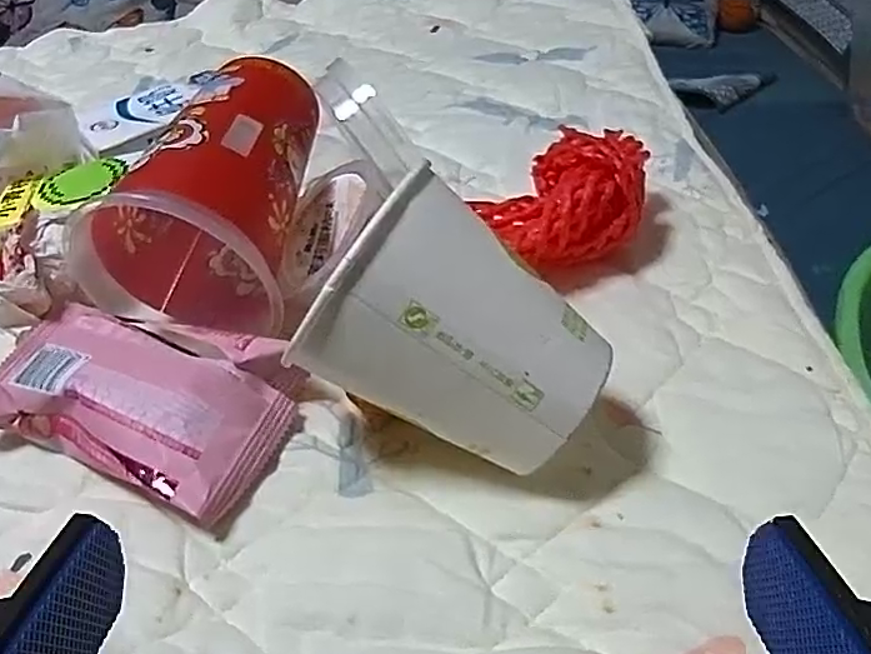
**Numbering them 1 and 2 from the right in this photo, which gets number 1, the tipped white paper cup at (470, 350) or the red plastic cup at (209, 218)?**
the tipped white paper cup

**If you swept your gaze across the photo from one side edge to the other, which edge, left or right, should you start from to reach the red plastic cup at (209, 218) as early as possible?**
left

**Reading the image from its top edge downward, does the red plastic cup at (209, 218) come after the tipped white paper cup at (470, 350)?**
no

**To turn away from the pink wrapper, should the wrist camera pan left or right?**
right

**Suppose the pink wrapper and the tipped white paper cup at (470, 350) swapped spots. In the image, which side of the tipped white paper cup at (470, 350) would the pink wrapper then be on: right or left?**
right

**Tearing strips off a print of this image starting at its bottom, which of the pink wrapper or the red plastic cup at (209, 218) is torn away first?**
the pink wrapper

